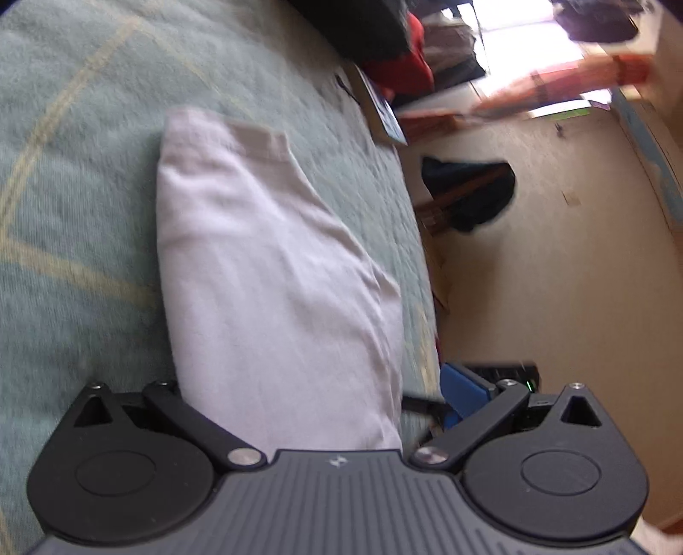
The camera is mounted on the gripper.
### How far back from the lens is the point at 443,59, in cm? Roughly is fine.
144 cm

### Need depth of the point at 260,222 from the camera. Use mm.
155 mm

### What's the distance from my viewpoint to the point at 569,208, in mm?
1368 mm

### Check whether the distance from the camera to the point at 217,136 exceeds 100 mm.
yes

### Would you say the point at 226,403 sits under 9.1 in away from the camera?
yes

